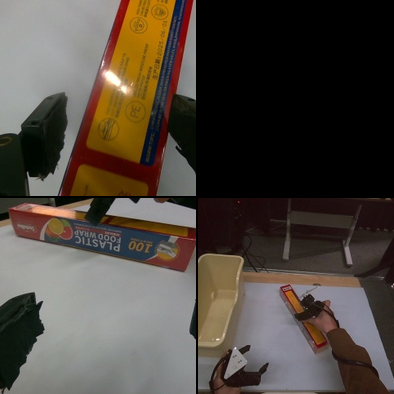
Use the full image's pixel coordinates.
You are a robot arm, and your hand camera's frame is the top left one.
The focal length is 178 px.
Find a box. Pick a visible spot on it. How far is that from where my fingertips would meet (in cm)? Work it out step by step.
Where the fingertips would meet: pixel (114, 108), depth ≈ 11.2 cm
Box: pixel (131, 91), depth ≈ 11.0 cm
Forward = object depth - fingertip depth = 11.0 - 11.2 = -0.2 cm
Right of the fingertips ≈ 1.1 cm
Down from the fingertips ≈ -1.1 cm
Distance = √(forward² + right² + down²) = √((-0.2)² + 1.1² + (-1.1)²) = 1.6 cm
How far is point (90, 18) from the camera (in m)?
0.191
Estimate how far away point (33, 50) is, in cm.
18.0
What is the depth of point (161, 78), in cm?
11.3
